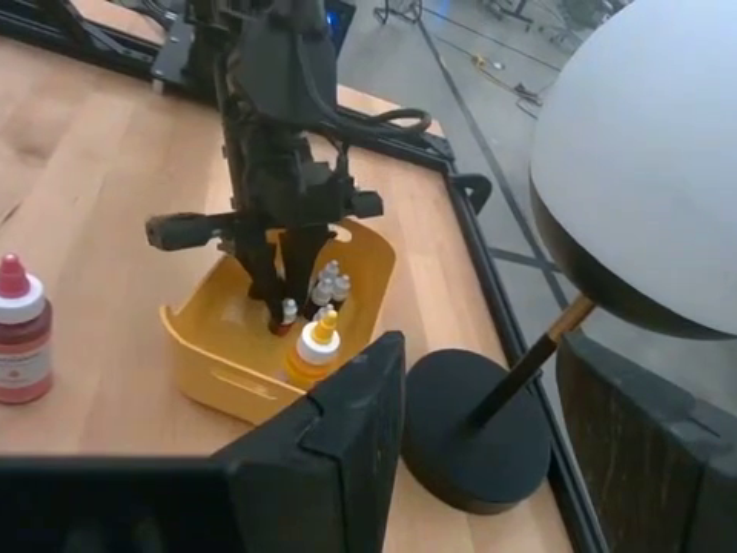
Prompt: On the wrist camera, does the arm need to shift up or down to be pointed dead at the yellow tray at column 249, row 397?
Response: down

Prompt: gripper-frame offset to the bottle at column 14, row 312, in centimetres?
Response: left 23.3 cm, down 5.7 cm and forward 14.7 cm

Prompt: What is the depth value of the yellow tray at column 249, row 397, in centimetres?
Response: 34.2 cm

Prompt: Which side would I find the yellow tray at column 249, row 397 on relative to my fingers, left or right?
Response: left

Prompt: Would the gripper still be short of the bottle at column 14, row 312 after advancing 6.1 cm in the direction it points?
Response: yep

